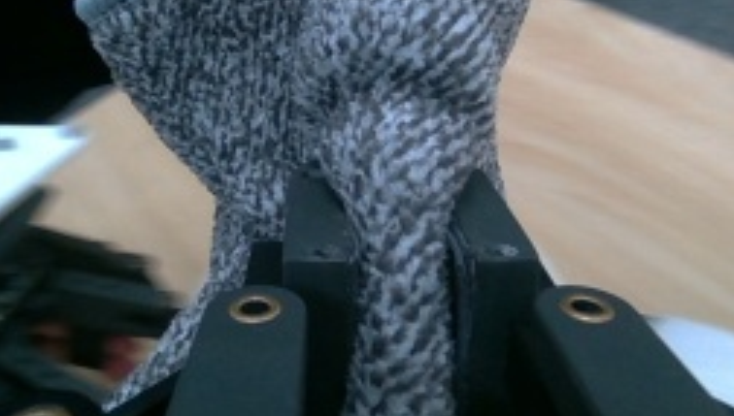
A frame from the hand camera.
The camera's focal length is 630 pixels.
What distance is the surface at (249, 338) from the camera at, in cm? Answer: 6.6 centimeters
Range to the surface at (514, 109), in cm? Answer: 37.9 centimeters
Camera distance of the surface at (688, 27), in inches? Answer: 53.1 inches
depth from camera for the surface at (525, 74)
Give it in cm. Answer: 39.6 centimeters
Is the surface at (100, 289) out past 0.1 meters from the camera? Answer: yes
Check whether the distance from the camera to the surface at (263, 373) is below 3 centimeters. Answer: no
